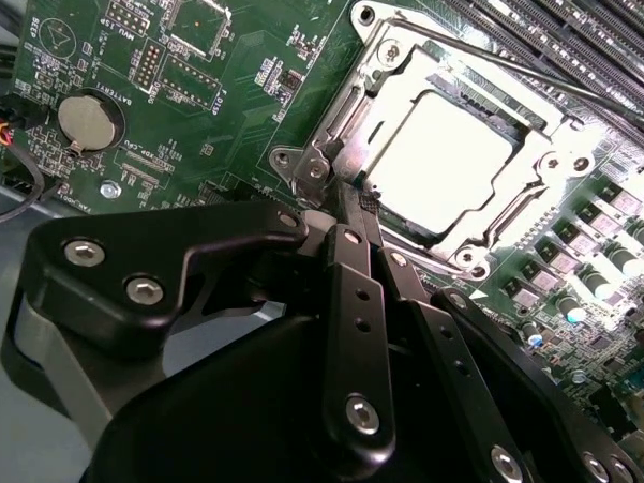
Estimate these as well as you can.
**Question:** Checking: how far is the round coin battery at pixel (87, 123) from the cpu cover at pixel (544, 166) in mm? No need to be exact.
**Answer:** 162 millimeters

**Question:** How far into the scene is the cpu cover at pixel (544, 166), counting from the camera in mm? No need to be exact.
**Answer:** 148 millimeters

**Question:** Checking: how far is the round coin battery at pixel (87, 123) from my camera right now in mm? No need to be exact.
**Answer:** 147 millimeters

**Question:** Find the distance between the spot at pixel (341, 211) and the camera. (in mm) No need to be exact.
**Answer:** 137 millimeters

